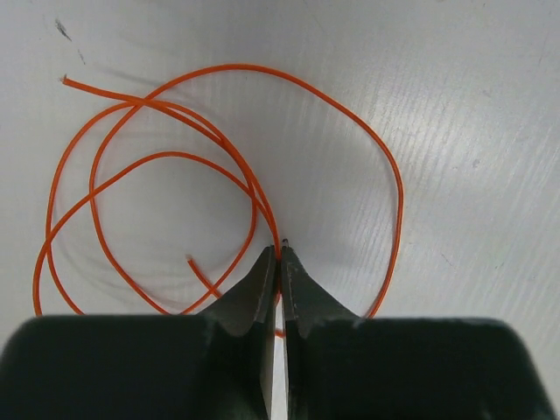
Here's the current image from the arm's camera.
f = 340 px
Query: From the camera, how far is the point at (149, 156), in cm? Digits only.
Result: 14.2
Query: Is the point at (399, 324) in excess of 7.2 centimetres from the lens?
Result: No.
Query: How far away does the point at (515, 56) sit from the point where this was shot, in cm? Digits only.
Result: 12.0
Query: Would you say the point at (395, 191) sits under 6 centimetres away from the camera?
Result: No.
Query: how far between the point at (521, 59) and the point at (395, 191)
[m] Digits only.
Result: 0.062
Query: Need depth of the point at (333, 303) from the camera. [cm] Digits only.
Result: 8.6
